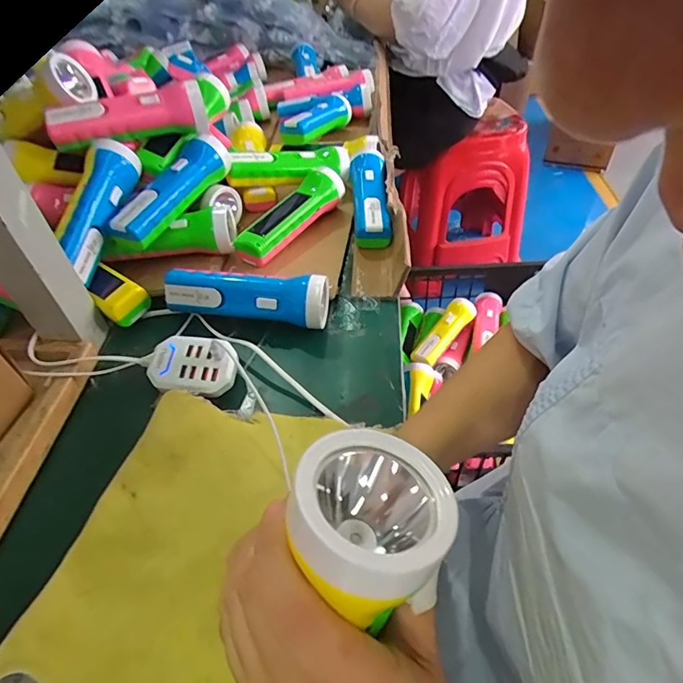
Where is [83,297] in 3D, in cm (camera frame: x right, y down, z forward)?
(-24.5, -4.2, 43.4)

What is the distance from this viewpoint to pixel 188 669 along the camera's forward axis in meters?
0.27

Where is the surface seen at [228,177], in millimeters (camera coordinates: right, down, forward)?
(-136, -196, 548)

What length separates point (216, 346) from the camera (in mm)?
388

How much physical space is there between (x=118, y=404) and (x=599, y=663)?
1.286 feet

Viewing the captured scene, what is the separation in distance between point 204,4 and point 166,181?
2.030 ft

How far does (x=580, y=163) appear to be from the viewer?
208.6cm

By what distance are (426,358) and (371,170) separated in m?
0.34

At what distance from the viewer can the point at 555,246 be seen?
2055mm

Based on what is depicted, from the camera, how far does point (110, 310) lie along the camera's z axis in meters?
0.45

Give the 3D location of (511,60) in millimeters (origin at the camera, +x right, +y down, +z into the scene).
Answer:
(424, -700, 1139)

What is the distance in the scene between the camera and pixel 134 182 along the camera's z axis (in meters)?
0.51

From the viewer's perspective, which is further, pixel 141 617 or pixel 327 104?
pixel 327 104

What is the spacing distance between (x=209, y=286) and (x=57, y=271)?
0.13m

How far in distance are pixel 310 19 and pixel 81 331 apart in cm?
82.5

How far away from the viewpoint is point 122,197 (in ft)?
1.60

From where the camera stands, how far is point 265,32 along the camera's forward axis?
0.94m

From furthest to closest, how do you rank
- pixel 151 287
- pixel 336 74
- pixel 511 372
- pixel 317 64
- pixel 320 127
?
pixel 317 64
pixel 336 74
pixel 320 127
pixel 151 287
pixel 511 372

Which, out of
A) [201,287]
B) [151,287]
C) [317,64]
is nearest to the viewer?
[201,287]

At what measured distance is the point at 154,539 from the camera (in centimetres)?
32.0

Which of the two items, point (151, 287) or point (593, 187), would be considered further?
point (593, 187)

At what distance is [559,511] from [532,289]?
8.40 inches

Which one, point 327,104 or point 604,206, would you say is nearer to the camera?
point 327,104
